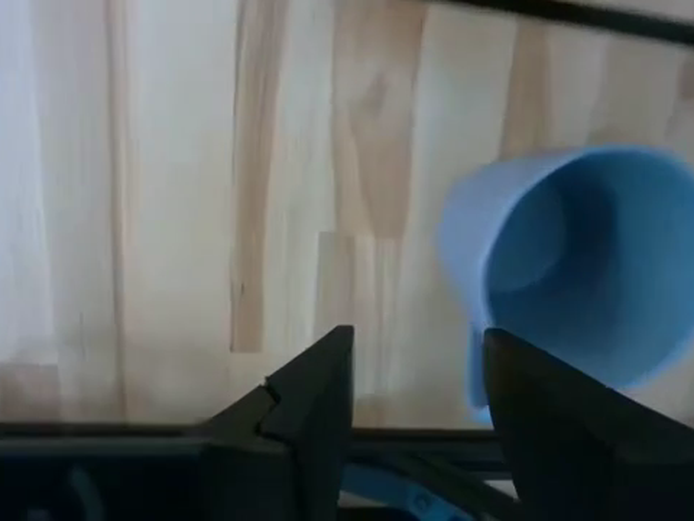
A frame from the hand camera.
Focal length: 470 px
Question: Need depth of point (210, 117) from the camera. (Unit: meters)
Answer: 0.230

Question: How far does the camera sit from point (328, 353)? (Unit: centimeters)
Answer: 8.8

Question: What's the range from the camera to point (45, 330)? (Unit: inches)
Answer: 9.9

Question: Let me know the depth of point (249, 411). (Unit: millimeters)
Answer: 65

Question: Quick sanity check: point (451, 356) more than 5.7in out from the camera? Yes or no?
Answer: yes

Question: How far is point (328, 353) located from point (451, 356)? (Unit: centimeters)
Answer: 19.0

